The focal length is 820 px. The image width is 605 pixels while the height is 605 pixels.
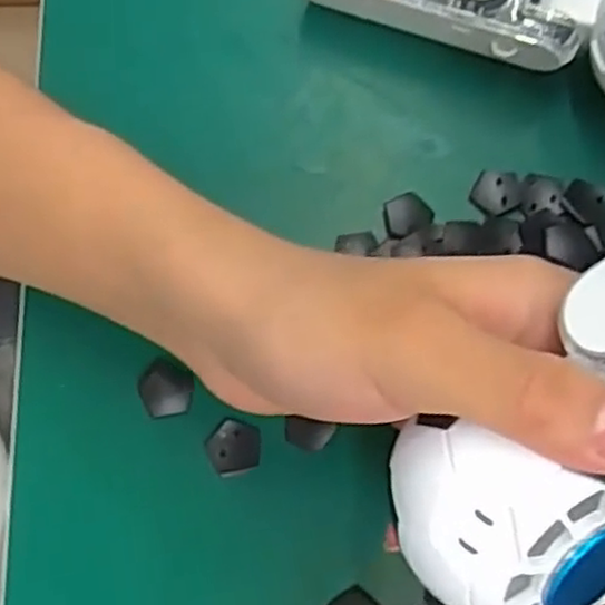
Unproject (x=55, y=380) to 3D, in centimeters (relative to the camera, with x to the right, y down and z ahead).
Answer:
(-8.9, 2.8, 29.3)

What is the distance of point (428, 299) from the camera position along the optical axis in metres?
0.19

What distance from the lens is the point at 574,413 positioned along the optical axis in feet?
0.56

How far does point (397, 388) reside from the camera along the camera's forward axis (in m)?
0.19

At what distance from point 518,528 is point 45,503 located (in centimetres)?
18.5

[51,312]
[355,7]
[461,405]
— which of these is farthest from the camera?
[355,7]

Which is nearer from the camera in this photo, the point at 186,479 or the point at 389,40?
the point at 186,479

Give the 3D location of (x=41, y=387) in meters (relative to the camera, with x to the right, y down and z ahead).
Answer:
(-0.093, 0.030, 0.294)

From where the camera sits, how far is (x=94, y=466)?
0.976 ft

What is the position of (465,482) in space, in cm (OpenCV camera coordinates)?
(3.6, 4.0, 18.5)

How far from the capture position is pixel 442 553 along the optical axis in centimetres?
18.7

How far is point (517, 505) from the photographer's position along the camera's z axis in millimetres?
177

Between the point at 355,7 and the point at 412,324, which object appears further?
the point at 355,7

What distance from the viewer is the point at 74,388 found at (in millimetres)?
294

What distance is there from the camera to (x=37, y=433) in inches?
11.63

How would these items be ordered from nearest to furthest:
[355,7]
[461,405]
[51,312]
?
1. [461,405]
2. [51,312]
3. [355,7]

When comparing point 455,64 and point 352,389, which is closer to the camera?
point 352,389

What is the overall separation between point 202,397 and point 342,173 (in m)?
0.10

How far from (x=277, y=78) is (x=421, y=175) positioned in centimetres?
7.4

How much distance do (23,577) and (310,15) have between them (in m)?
0.25

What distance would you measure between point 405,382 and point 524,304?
4.0 centimetres

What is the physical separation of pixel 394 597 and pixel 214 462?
0.08m

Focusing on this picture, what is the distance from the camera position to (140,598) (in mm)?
297
